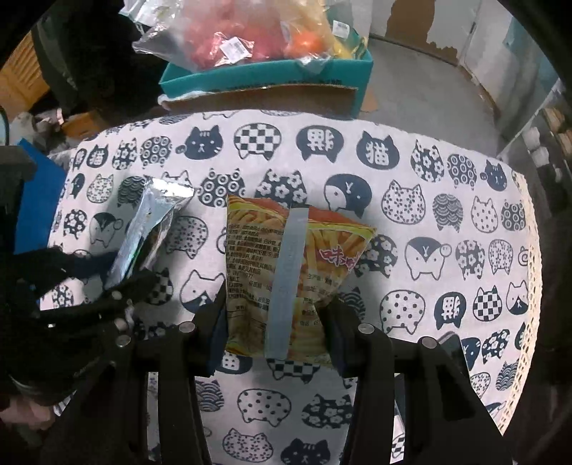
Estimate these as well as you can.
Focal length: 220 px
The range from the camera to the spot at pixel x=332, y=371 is 14 centimeters.
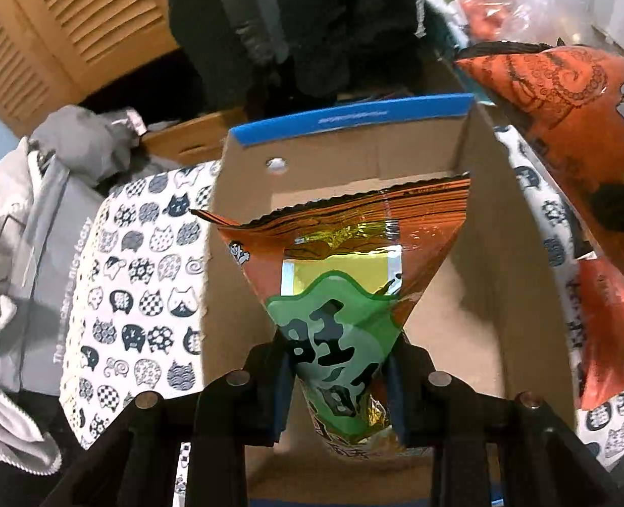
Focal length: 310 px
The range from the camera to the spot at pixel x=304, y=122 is 25 centimeters.
